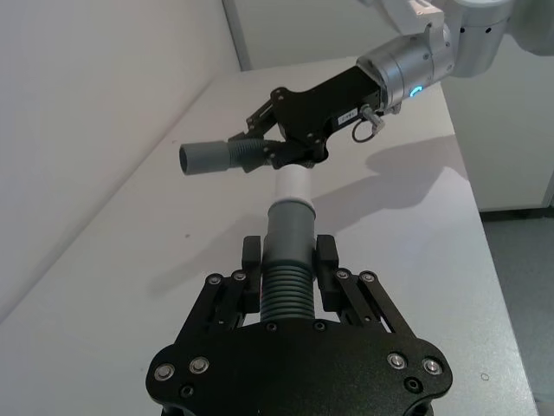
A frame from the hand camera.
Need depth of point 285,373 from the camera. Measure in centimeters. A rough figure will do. 10
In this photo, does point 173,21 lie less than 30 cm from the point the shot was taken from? no
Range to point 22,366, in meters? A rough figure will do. 0.28
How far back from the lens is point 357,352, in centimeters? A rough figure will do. 11
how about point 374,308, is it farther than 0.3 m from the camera no
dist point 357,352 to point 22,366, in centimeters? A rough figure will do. 30
